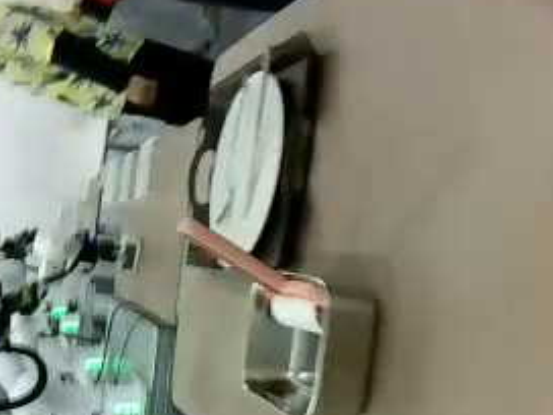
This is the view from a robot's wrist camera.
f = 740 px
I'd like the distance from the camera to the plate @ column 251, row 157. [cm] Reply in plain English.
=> Maybe 95 cm.
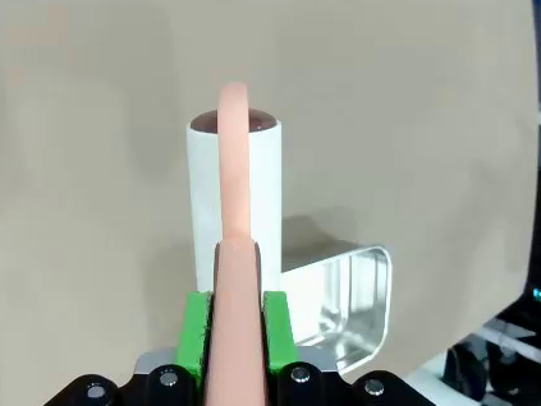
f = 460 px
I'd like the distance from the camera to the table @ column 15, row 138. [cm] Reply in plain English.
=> Maybe 29 cm.
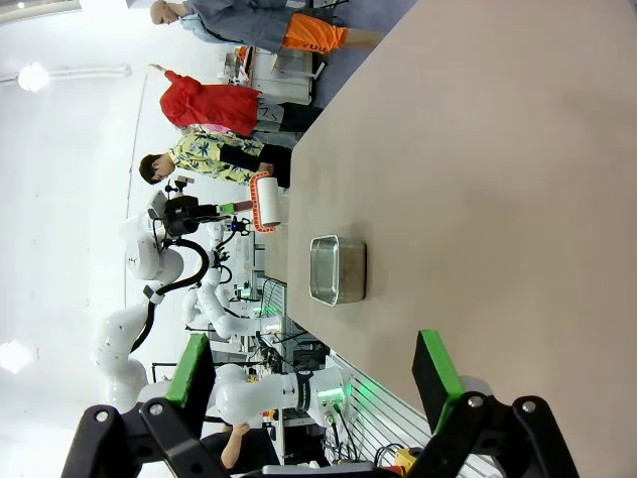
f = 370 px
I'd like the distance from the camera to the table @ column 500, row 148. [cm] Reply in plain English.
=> Maybe 33 cm.
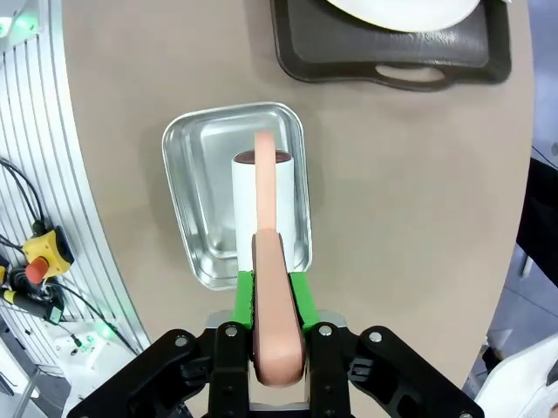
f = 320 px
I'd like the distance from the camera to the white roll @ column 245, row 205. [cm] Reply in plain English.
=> Maybe 21 cm.
